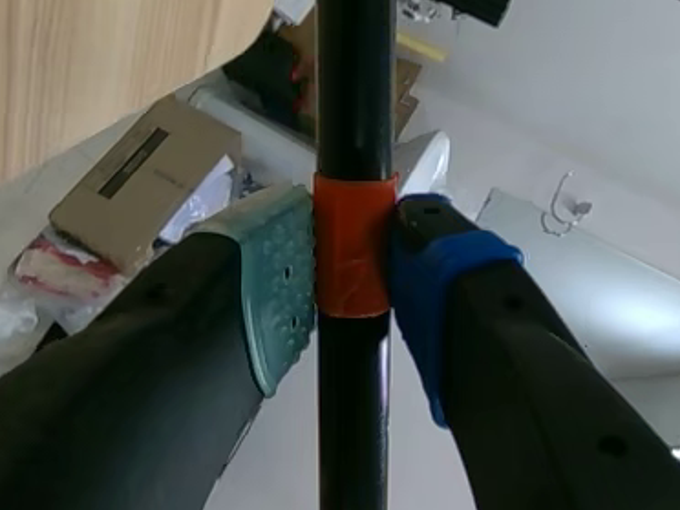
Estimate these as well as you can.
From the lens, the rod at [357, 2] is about 0.3 ft away.
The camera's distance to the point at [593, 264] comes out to 7.8 ft.
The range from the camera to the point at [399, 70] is 7.6 ft.
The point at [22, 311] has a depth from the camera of 6.4 ft.
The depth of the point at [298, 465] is 7.4 ft.
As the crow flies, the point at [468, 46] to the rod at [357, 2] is 7.1 ft.
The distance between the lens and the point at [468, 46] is 7.0 ft.
